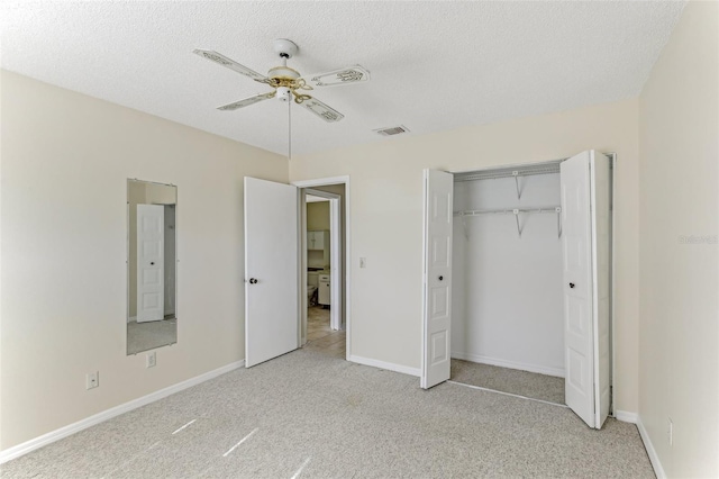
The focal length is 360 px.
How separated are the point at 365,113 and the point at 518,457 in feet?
9.15

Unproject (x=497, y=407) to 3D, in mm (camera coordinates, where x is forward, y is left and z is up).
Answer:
(3008, -1136, -1387)

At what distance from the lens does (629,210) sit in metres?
2.79

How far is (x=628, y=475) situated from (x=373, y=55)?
2894 millimetres

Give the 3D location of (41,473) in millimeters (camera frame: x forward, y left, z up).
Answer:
(2191, 1916, -1409)

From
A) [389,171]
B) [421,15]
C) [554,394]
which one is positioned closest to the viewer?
[421,15]

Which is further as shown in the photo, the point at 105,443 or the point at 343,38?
the point at 105,443

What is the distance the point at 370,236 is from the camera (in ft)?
13.4

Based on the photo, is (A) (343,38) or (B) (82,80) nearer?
(A) (343,38)

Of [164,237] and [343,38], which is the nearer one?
[343,38]

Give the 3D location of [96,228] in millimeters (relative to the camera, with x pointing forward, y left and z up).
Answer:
(2803, 2027, 82)

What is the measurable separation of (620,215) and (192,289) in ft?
12.4

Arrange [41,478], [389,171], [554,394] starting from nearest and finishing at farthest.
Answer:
1. [41,478]
2. [554,394]
3. [389,171]

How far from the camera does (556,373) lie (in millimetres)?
3709

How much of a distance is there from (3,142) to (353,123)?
252 cm

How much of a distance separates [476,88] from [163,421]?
345 cm

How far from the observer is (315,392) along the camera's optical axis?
10.9 feet

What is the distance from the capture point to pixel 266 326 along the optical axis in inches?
164

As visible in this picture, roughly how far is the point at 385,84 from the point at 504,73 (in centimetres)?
79

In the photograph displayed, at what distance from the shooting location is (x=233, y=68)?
1738 mm

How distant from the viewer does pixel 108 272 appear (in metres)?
2.88

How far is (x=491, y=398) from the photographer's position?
3176mm

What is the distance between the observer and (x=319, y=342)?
495cm
